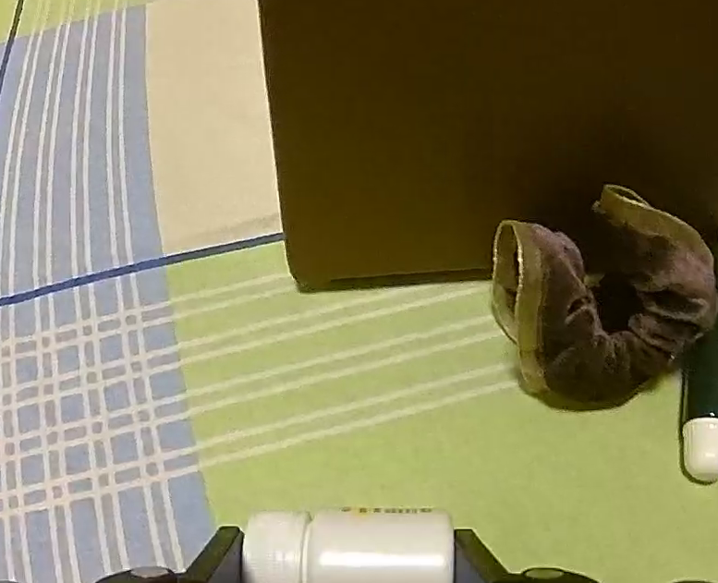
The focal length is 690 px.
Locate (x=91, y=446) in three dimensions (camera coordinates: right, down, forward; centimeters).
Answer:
(-7.8, 4.4, 18.7)

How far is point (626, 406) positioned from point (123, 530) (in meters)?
0.15

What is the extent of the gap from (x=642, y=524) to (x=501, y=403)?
0.180 ft

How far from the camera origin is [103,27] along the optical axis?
0.31 metres

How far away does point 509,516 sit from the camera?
0.18 m

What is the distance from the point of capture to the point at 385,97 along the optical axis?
159 mm

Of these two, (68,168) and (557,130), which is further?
(68,168)

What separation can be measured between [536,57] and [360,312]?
3.88 inches

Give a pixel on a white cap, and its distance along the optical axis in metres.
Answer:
(707, 449), 0.176 metres

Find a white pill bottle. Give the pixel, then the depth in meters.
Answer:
[350,564], 0.133 meters

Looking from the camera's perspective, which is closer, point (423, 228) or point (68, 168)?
point (423, 228)

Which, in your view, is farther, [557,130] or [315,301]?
[315,301]

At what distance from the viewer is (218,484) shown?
182 mm

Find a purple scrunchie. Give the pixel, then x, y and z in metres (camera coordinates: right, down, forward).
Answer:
(605, 301), at (0.072, 0.002, 0.193)

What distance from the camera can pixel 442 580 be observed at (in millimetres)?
131

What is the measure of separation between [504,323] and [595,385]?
0.114 ft

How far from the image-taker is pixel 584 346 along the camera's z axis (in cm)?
18.3

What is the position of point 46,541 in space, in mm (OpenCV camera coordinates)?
(-88, 68, 169)

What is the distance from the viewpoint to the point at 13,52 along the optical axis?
303 mm

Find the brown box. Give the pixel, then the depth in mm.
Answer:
(543, 84), 158 mm

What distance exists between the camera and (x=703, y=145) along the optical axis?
0.579 ft
